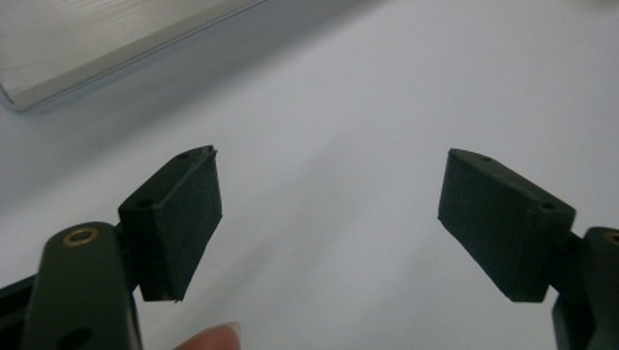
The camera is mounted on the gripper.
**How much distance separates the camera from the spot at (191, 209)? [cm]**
8.6 cm, roughly.

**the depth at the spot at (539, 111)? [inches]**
Approximately 8.9 in.

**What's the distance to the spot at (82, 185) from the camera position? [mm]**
Its depth is about 154 mm.

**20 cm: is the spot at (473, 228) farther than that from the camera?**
no

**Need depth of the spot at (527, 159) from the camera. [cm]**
20.6 cm.

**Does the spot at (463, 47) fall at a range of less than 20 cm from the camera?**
no

